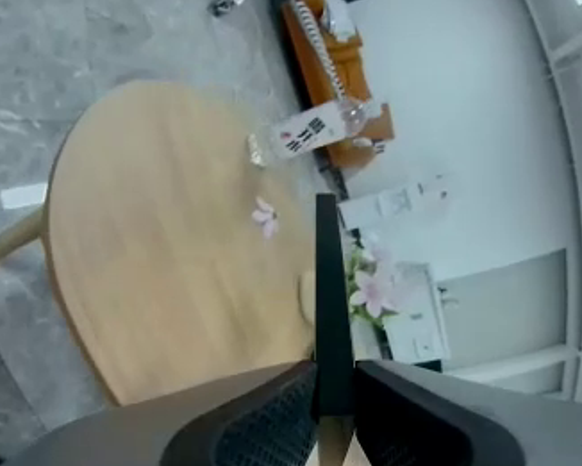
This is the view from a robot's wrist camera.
### Need the camera-distance difference: the surface at x=391, y=168 minus the surface at x=234, y=113. Roughly is fine. Use a full sentence.
Subtracting the depth of the surface at x=234, y=113 from that of the surface at x=391, y=168 gives 2.4 m.

### Tell me how far into the scene the surface at x=504, y=124 sits, measured from the camera. Roughly is fine. Use a full sentence.
The estimated depth of the surface at x=504, y=124 from the camera is 2.3 m.

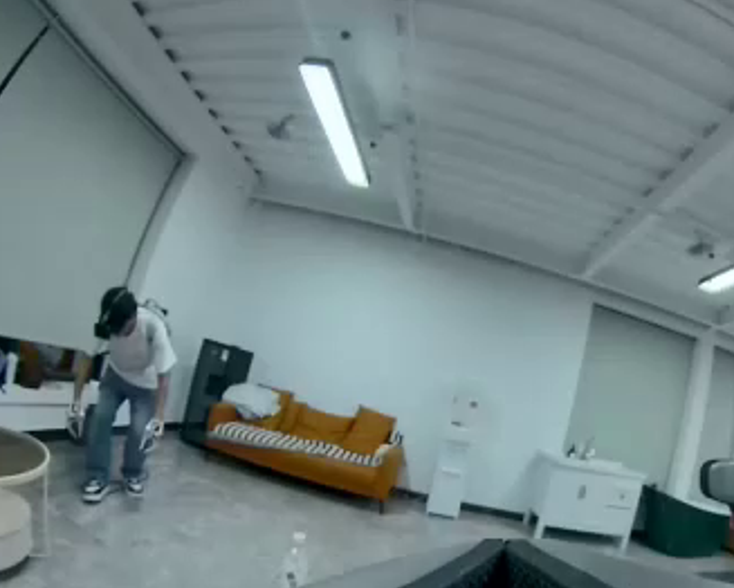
### Tell me how far into the scene the surface at x=353, y=535 sits, measured from the camera. Roughly is fine. Use a full sentence.
The estimated depth of the surface at x=353, y=535 from the camera is 2.0 m.

